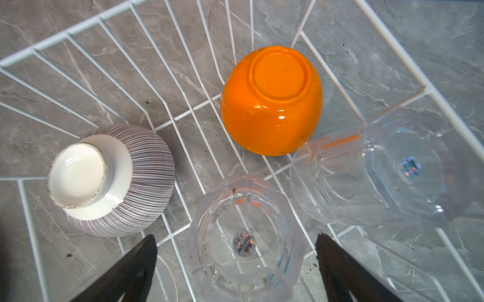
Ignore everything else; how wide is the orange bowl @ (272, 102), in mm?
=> 102 mm
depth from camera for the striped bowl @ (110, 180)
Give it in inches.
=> 5.5 in
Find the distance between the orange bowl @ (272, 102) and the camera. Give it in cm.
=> 14.6 cm
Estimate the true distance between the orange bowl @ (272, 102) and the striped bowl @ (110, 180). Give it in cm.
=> 14.9 cm
